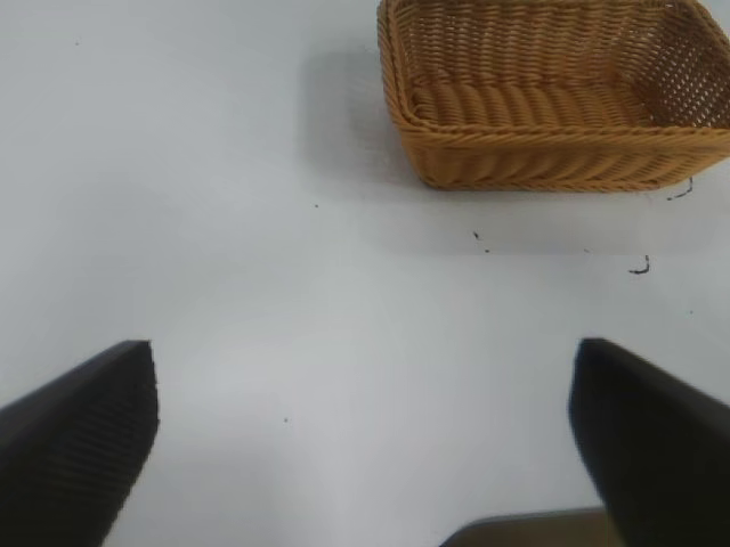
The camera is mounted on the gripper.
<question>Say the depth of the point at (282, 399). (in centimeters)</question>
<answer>It's about 33.0 centimeters away.</answer>
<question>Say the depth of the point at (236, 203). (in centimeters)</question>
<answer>It's about 41.5 centimeters away.</answer>
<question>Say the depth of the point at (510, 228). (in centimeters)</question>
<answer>It's about 41.5 centimeters away.</answer>
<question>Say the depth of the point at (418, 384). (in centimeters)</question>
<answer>It's about 34.0 centimeters away.</answer>
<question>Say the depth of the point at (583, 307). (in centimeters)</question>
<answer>It's about 37.9 centimeters away.</answer>
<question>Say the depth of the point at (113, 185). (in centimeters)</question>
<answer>It's about 41.8 centimeters away.</answer>
